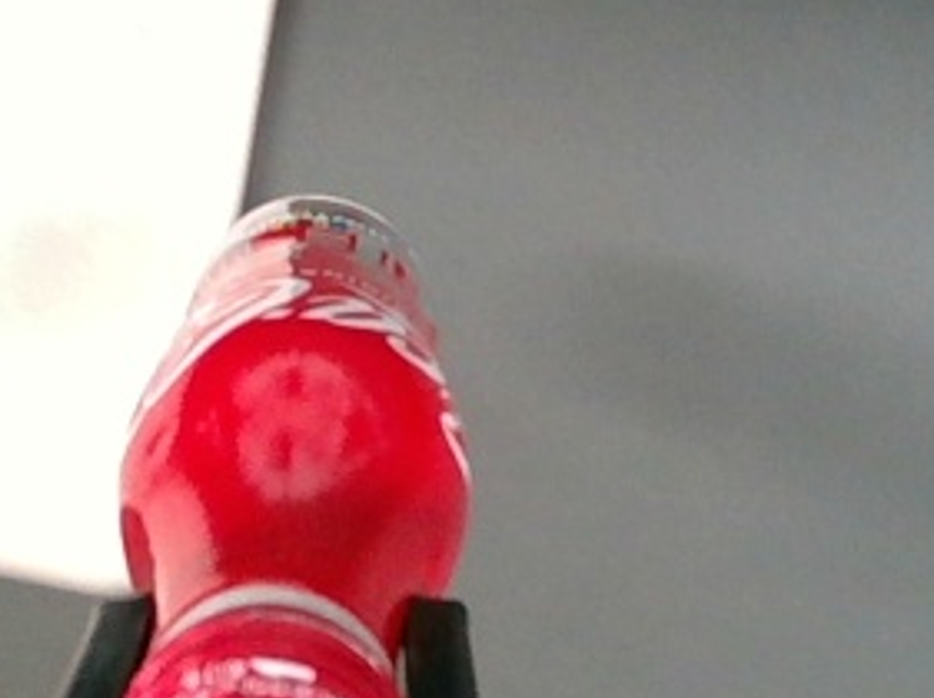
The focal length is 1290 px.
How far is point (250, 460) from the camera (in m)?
0.162
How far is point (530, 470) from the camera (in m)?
0.462
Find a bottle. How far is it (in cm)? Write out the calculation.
Position in the image: (297, 466)
Edge pixels: (132, 577), (445, 590)
Span in the image = sqrt((445 - 132)**2 + (590 - 577)**2) = 313 px
Real span ~ 3.9 cm
Distance from the camera = focal length * real span / span in the image = 1290 * 3.9 / 313 = 16.1 cm
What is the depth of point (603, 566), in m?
0.468
